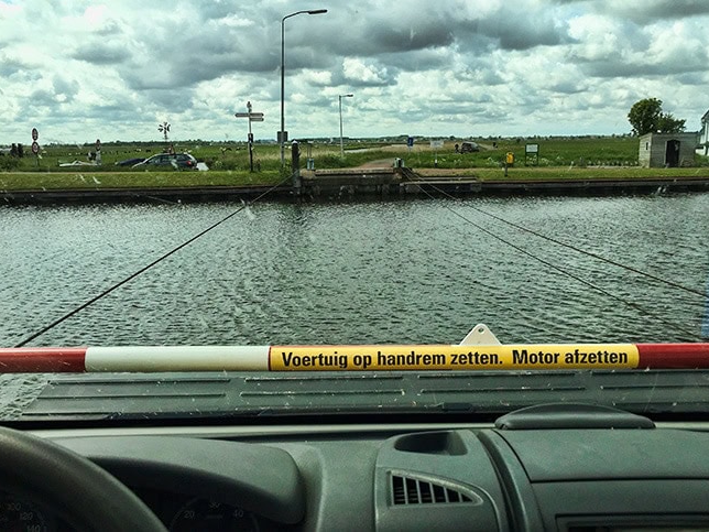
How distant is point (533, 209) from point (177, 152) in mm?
23128

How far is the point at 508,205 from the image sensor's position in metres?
24.9

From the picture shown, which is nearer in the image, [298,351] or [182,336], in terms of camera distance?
[298,351]

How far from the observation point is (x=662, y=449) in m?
1.62

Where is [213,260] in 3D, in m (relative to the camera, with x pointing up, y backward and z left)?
(0.09, -10.59, 2.22)

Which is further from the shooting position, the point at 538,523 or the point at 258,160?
the point at 258,160

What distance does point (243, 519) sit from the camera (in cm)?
149

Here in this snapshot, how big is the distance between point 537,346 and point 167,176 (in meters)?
31.6

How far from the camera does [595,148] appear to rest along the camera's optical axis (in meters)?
9.66

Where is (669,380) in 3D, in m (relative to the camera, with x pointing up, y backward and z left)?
(-0.41, -2.43, -1.13)

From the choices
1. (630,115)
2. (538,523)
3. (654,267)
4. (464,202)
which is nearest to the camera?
(538,523)

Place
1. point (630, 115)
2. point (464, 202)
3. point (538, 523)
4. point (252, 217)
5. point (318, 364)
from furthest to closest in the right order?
1. point (464, 202)
2. point (252, 217)
3. point (630, 115)
4. point (318, 364)
5. point (538, 523)

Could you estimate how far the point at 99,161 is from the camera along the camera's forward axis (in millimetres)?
34750

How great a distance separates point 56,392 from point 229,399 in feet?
2.18

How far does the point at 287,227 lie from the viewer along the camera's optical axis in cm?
1722

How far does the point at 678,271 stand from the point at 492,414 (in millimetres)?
10286

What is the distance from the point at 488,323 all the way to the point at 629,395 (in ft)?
20.5

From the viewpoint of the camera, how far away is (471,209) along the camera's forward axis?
21.7 metres

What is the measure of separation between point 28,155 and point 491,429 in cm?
3094

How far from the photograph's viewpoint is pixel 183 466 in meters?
1.48

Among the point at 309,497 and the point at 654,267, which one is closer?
the point at 309,497

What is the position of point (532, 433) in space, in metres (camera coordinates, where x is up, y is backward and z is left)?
(-0.43, -1.75, -0.46)

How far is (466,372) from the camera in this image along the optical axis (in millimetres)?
2553
